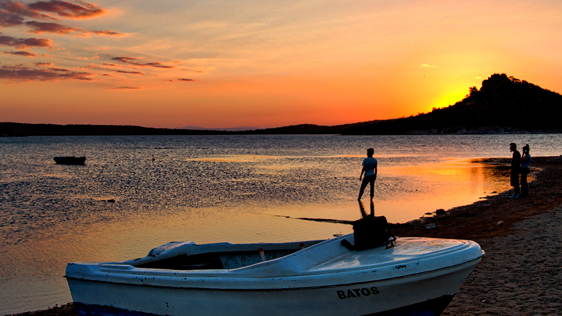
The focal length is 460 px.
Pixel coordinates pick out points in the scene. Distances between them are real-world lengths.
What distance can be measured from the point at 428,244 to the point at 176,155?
251 ft

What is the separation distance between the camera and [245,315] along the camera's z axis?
5108 mm

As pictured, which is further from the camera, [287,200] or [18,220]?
[287,200]

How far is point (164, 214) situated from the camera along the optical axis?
17508 mm

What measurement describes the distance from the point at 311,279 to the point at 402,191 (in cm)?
1889

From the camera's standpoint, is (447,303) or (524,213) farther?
(524,213)

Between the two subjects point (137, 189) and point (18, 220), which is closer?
point (18, 220)

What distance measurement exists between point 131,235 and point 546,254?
1071 centimetres

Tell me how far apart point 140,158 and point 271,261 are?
65440 mm

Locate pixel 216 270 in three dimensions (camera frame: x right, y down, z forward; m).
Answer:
(-0.76, 1.33, 5.40)

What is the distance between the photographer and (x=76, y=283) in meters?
6.49

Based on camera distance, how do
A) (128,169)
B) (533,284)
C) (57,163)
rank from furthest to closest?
(57,163) > (128,169) > (533,284)

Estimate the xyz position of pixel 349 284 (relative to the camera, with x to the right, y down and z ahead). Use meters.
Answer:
(0.69, 1.28, 4.59)

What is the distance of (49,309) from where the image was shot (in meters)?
7.69

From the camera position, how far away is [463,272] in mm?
4811

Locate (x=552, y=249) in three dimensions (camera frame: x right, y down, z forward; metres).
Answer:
(5.01, 1.69, 8.43)

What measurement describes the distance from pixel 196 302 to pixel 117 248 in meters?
7.45

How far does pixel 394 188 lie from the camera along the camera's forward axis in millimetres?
24041

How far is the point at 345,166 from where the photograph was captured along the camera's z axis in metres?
46.2

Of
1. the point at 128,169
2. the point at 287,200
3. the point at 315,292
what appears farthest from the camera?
the point at 128,169

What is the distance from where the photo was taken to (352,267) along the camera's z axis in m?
4.77

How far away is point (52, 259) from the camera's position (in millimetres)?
11019

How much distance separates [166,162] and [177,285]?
54.2 m
